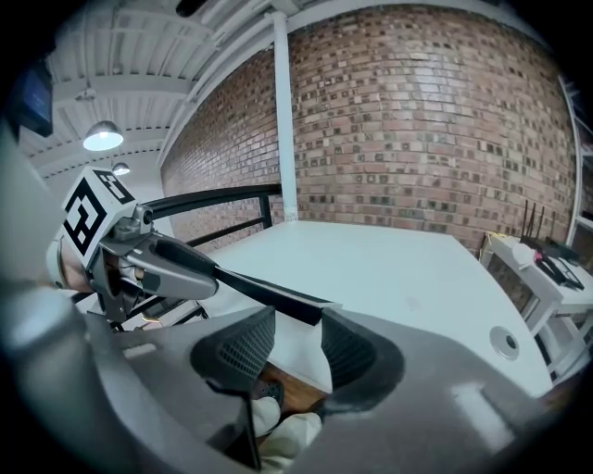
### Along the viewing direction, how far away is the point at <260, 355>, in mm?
around 88 millimeters

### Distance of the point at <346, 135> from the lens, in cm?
around 69.5 centimeters

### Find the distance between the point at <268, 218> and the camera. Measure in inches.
around 39.1 inches

